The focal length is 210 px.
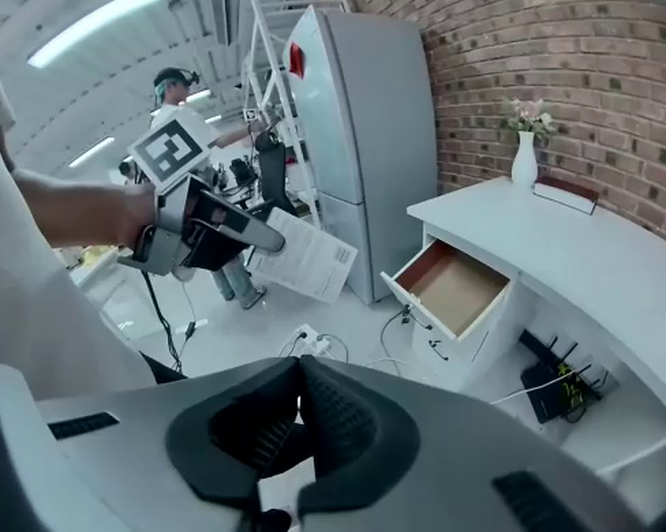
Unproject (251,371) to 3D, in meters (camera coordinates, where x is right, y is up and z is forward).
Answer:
(-0.034, -0.047, 0.080)

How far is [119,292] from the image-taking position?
134.7 cm

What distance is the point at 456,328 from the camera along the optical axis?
0.60 m

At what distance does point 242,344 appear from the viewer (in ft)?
4.41

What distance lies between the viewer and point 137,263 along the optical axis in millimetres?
164

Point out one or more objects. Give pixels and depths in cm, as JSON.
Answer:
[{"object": "box", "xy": [307, 257], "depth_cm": 26.5}, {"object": "drawer", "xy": [452, 287], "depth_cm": 69.1}]

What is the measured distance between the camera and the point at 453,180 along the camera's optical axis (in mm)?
1114

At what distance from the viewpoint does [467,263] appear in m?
0.70

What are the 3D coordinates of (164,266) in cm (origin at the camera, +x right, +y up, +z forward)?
(-18.2, -0.3, 18.0)

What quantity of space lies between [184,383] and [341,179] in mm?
1086

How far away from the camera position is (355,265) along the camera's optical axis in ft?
4.36

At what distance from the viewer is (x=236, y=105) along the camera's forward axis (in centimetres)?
381.2

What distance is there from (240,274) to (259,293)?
261 millimetres

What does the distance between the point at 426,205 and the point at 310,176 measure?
0.99 metres

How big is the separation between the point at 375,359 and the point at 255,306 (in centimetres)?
104.7

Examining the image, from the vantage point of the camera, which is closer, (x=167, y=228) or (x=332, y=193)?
(x=167, y=228)

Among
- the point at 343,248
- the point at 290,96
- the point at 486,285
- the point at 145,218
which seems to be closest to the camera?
the point at 145,218

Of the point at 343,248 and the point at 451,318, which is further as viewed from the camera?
the point at 451,318
